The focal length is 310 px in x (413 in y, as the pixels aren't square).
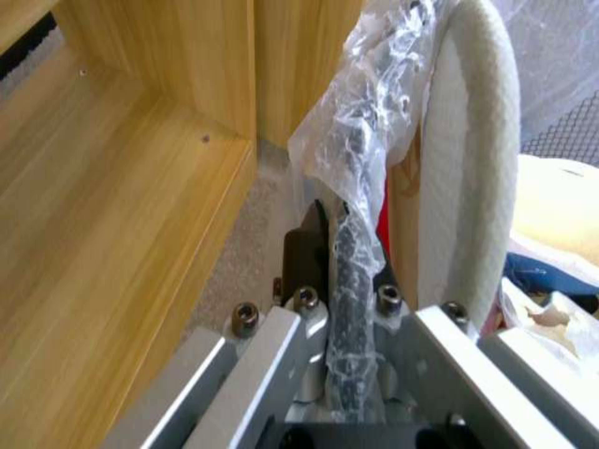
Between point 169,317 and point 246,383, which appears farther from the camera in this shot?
point 169,317

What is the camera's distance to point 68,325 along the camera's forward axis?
396mm

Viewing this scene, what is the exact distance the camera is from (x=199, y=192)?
48.9 cm

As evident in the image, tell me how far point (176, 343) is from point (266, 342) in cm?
44.7

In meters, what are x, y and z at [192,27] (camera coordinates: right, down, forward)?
(-0.149, -0.212, 0.434)

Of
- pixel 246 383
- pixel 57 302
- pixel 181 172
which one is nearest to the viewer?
pixel 246 383

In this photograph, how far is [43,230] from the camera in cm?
44.2

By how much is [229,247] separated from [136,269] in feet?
0.532

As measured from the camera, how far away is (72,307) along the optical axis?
1.326 feet

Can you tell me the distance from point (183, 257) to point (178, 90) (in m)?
0.235

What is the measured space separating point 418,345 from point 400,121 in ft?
0.213

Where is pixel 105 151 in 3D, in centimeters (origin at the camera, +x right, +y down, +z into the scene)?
(-31.6, -9.1, 50.2)

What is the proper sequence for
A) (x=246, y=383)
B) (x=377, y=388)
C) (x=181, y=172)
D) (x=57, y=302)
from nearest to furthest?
(x=246, y=383) → (x=377, y=388) → (x=57, y=302) → (x=181, y=172)

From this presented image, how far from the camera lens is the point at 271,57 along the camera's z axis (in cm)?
50.4

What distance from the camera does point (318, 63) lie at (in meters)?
0.473

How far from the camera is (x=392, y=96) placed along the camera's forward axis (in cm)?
11.6

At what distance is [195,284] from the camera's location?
48.2 cm

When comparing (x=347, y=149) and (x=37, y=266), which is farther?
(x=37, y=266)

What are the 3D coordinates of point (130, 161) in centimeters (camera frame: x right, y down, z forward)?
(-27.4, -7.9, 49.9)

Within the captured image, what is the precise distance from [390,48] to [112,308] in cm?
42.9

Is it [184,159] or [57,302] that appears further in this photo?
[184,159]

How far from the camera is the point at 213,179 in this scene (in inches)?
19.69

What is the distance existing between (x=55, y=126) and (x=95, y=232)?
0.186 m
